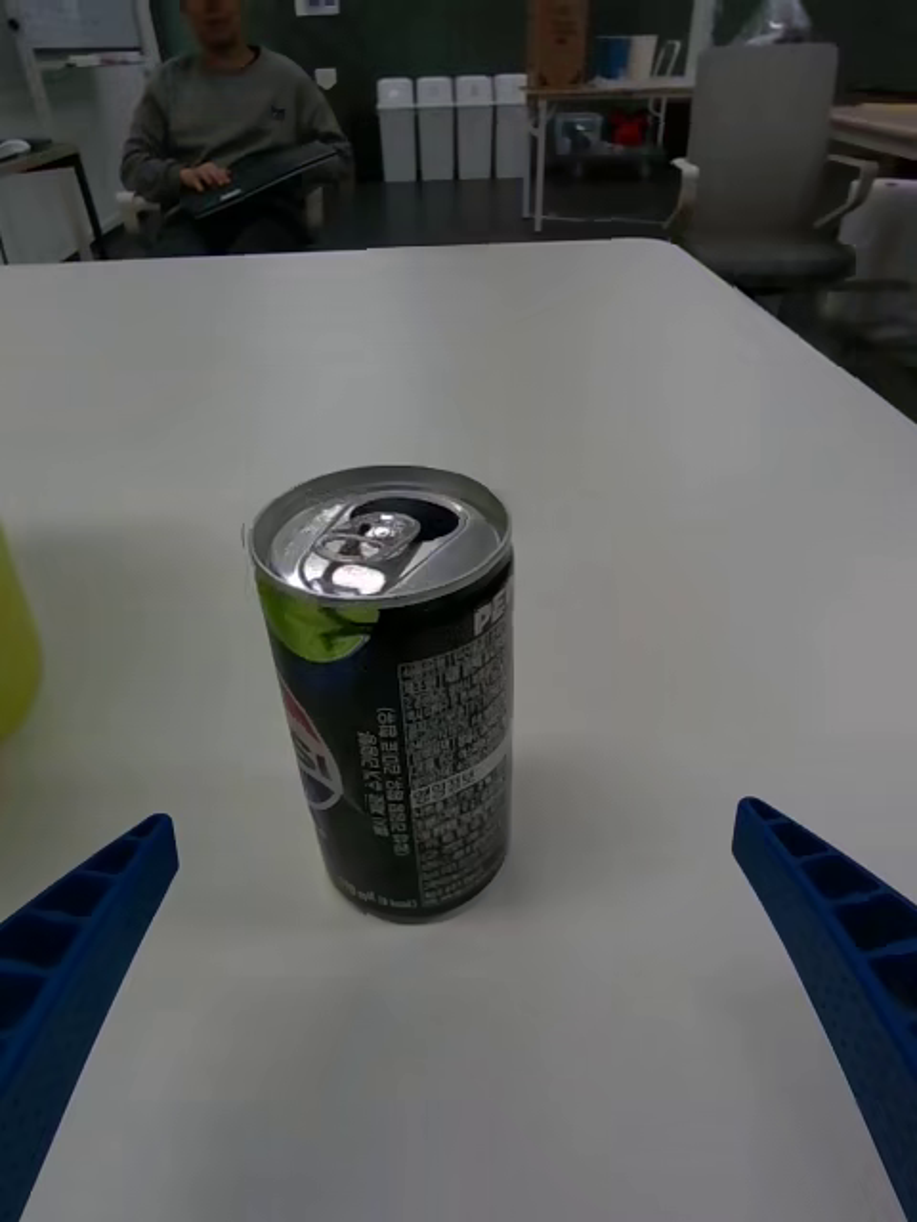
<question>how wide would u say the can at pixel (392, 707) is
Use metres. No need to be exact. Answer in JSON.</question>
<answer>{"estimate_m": 0.05}</answer>
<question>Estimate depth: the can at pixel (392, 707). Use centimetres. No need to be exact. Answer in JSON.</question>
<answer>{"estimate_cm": 15}</answer>
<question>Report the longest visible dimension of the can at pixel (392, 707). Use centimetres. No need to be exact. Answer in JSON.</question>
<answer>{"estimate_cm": 11}</answer>
